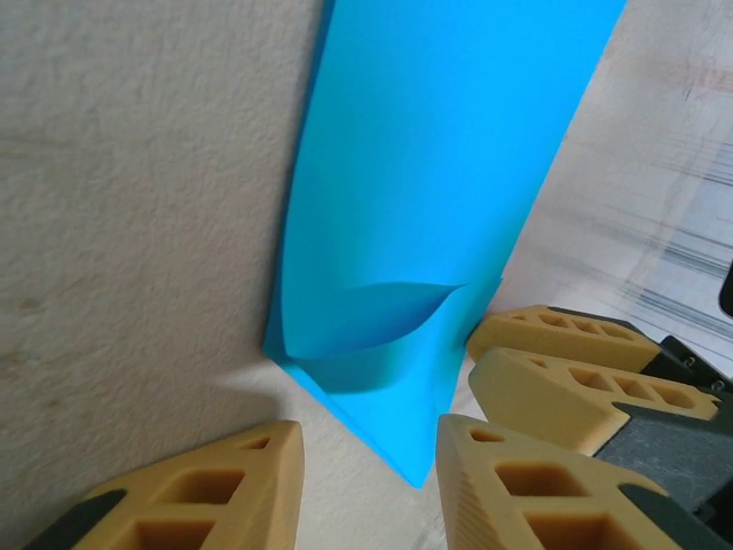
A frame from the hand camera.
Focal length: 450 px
Seen from the camera, the spot at (357,446) lies at a depth of 12.9 cm.
Taking depth into account, the spot at (659,394) and the spot at (176,199) are 14.0 cm apart.
In this image, the depth of the spot at (591,195) is roughly 19.9 cm.
Of the spot at (659,394) and the spot at (176,199), the one farther from the camera is the spot at (659,394).
The spot at (364,359) and the spot at (591,195) are 15.0 cm apart.
The z-distance from the camera to the spot at (364,359) is 10.5 cm.
Seen from the camera, the spot at (645,128) lies at a depth of 21.9 cm.
